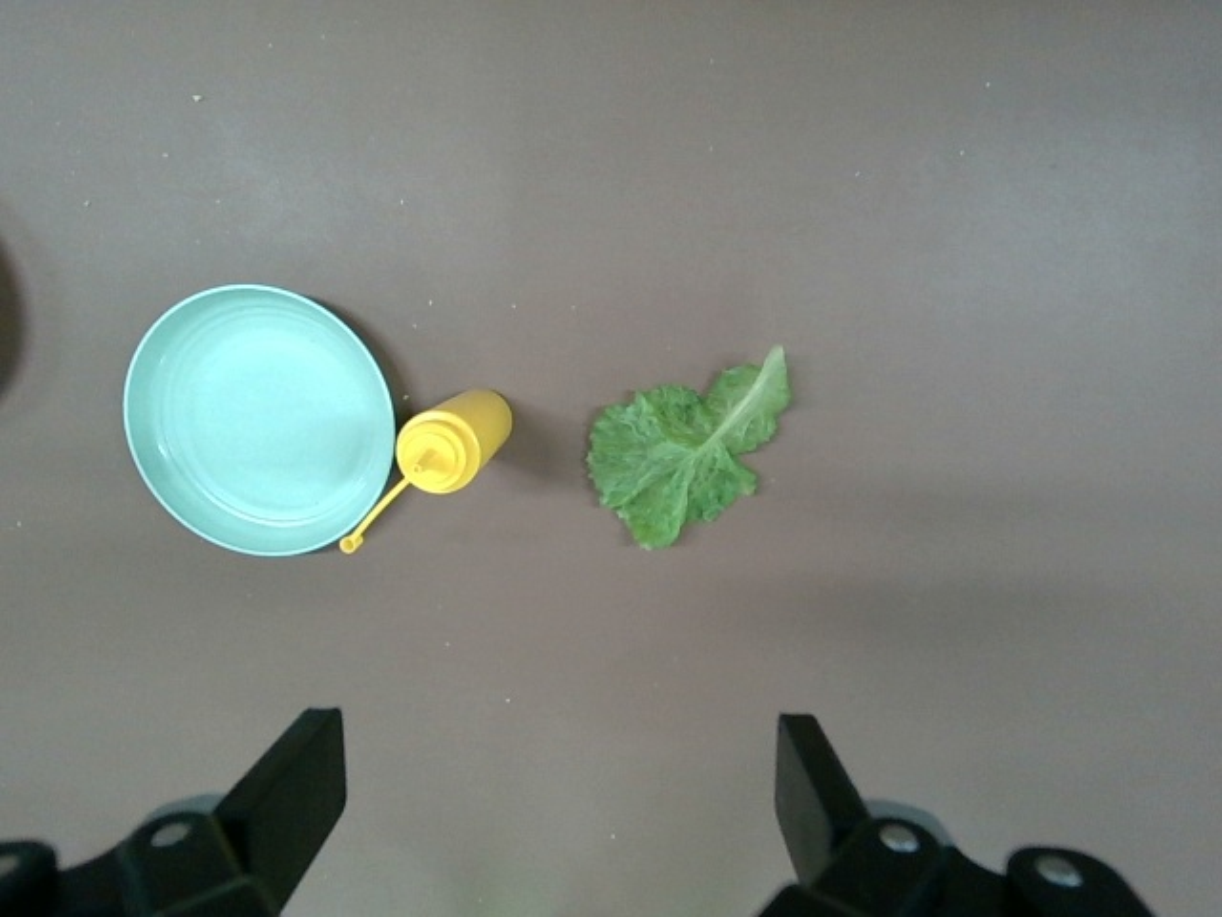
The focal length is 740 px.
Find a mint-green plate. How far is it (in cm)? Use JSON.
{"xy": [256, 400], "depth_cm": 54.8}
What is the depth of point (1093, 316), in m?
0.529
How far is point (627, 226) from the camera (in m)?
0.522
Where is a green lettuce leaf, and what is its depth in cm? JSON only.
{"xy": [663, 467], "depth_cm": 54.1}
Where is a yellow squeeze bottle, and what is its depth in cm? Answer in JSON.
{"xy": [443, 447], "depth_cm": 40.3}
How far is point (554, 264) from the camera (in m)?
0.528
